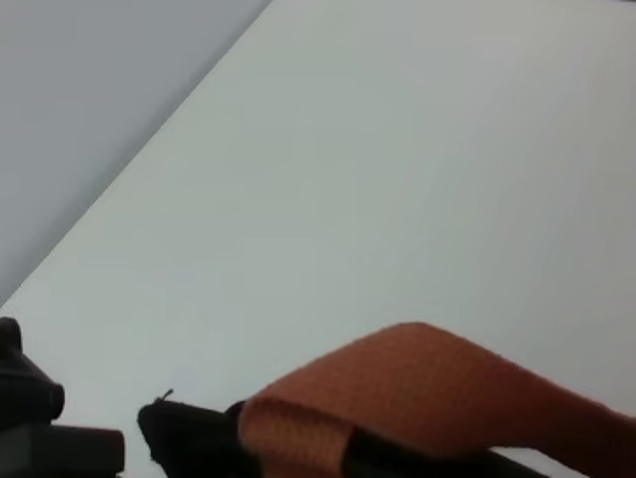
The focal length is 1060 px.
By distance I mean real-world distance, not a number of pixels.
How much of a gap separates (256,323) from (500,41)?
0.710 feet

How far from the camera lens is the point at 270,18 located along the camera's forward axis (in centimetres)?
79.8

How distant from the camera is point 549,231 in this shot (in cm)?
51.1

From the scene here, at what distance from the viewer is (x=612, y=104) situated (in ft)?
1.777

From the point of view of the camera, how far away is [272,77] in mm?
741

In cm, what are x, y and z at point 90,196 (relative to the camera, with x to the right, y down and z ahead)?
(-17.0, -3.2, 78.6)

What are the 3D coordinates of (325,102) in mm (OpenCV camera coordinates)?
(4, -88, 685)

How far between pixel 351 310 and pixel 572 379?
0.135m

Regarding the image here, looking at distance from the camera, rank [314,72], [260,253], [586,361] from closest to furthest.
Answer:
[586,361] < [260,253] < [314,72]

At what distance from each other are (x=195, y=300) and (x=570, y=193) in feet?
0.764

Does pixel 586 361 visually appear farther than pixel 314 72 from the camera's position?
No

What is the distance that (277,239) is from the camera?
0.624m

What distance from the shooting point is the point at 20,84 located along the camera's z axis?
28.73 inches

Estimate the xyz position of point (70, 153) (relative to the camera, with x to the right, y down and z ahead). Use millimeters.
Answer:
(-181, -63, 768)

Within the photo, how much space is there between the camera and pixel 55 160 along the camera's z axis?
76.2 cm

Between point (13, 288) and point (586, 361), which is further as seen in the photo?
point (13, 288)

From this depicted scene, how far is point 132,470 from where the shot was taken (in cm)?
56.8

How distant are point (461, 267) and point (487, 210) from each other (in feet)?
0.115

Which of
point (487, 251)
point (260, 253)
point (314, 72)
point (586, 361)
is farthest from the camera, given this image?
point (314, 72)

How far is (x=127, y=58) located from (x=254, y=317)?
10.76 inches

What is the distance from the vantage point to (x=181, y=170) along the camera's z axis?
28.83 inches

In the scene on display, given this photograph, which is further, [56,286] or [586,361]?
[56,286]

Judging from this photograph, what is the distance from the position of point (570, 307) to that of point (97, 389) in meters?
0.295
